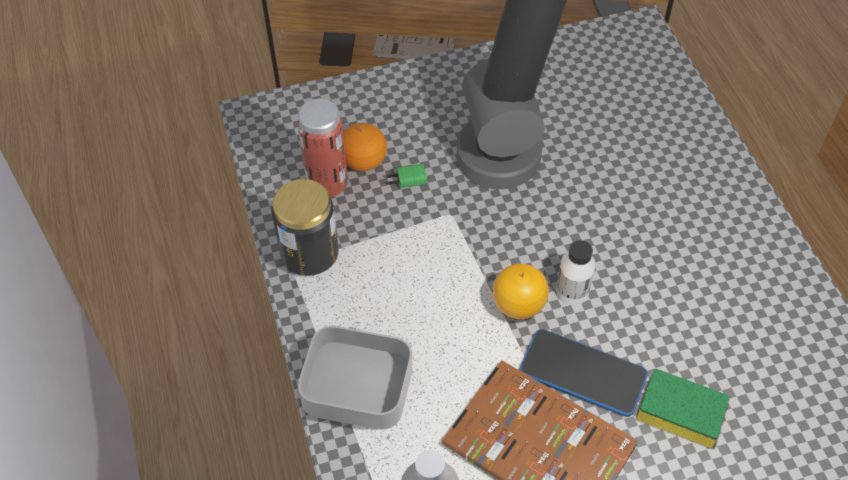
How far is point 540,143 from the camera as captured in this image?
151.6 centimetres

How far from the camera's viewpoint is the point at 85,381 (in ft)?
5.882

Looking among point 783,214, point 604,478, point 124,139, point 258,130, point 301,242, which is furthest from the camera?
point 124,139

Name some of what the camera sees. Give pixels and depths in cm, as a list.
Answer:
- phone (584, 372): 132.6 cm

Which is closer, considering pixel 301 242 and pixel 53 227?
pixel 301 242

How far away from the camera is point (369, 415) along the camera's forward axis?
1.262m

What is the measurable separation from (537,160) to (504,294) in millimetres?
252

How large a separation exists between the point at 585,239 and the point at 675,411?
0.293 metres

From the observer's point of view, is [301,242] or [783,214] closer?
[301,242]

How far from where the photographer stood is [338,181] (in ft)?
4.843

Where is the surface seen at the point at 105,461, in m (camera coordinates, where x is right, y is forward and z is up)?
(-0.548, 1.791, -0.381)

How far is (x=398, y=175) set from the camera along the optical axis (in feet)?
4.940

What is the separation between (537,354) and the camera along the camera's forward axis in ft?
4.400

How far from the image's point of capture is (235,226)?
2.498 meters

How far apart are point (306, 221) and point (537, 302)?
31.4 centimetres

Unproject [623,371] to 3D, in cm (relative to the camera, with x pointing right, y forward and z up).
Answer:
(25.4, 132.6, -16.8)

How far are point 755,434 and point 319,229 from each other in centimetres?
60.3

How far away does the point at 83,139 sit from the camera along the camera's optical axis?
266.1 centimetres
